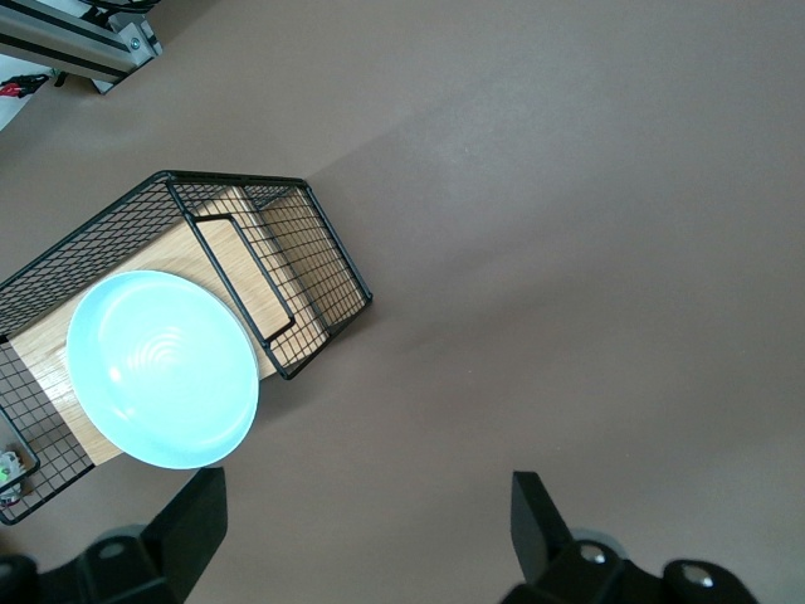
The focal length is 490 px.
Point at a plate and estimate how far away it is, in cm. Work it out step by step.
Pixel: (160, 355)
Edge pixels: (71, 324), (253, 415)
Size in the image = sqrt((253 - 71)**2 + (415 - 324)**2) = 203 px
Actual size ~ 17.7 cm
Depth = focal length * actual size / size in the image = 490 * 17.7 / 203 = 42.7 cm
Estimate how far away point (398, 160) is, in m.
0.515
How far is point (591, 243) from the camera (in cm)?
50.0
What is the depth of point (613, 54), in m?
0.457
